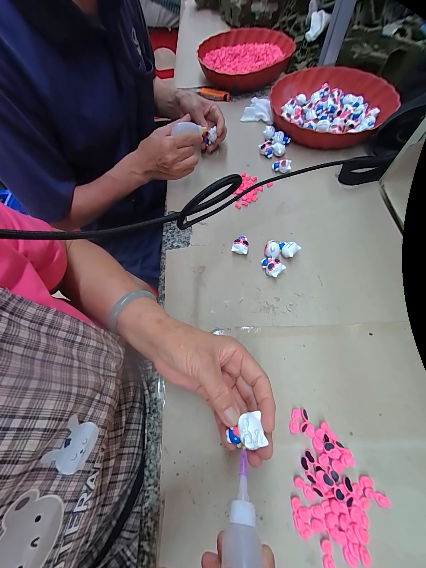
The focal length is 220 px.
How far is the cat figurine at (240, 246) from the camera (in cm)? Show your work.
Edge pixels: (240, 235), (240, 254)
Physical size ≈ 3.0 cm
Size in pixels = 254 - 235 = 19 px
Depth = focal length * physical size / size in pixels = 220 * 3.0 / 19 = 34.7 cm
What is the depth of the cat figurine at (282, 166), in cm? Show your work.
Edge pixels: (271, 166), (291, 166)
Physical size ≈ 3.7 cm
Size in pixels = 291 - 271 = 20 px
Depth = focal length * physical size / size in pixels = 220 * 3.7 / 20 = 40.7 cm
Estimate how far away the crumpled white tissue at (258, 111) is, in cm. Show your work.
Edge pixels: (240, 120), (273, 120)
Physical size ≈ 7.5 cm
Size in pixels = 273 - 240 = 33 px
Depth = focal length * physical size / size in pixels = 220 * 7.5 / 33 = 50.0 cm
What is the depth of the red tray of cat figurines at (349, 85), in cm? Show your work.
Edge pixels: (270, 104), (400, 104)
Physical size ≈ 27.7 cm
Size in pixels = 400 - 270 = 130 px
Depth = focal length * physical size / size in pixels = 220 * 27.7 / 130 = 46.9 cm
